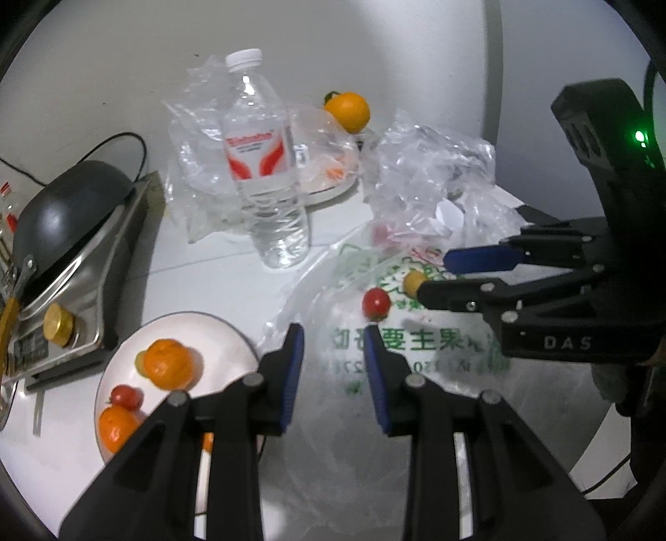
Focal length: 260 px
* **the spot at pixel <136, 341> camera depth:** 18.4 cm.
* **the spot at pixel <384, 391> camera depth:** 7.4 cm.
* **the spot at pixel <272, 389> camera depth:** 7.7 cm.
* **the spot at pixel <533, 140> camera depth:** 37.4 cm.
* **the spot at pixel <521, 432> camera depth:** 4.5 cm.
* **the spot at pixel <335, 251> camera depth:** 23.5 cm.
